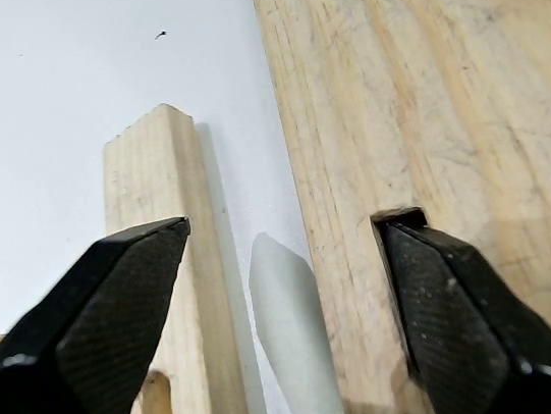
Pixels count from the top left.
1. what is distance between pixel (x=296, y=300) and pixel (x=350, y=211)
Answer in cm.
3.8 cm
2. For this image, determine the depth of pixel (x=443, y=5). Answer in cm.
10.1 cm
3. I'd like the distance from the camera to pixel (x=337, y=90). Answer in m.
0.104 m
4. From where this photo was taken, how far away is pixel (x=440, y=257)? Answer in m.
0.065 m
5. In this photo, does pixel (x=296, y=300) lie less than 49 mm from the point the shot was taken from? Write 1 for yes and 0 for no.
0
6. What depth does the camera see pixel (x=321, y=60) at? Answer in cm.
10.9 cm
